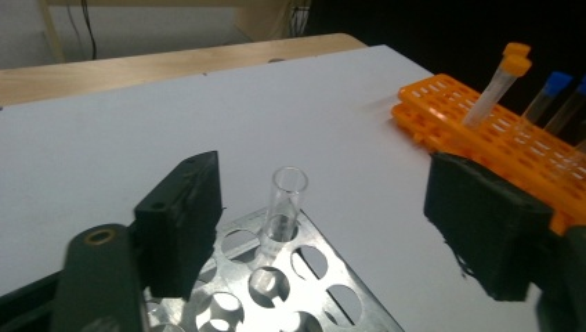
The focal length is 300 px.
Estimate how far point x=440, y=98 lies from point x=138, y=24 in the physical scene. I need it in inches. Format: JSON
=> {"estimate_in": 80.6}
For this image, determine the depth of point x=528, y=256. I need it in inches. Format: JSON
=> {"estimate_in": 2.7}
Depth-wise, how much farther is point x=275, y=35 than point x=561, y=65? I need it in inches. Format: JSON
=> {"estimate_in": 40.5}
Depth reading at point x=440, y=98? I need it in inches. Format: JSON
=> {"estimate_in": 14.7}
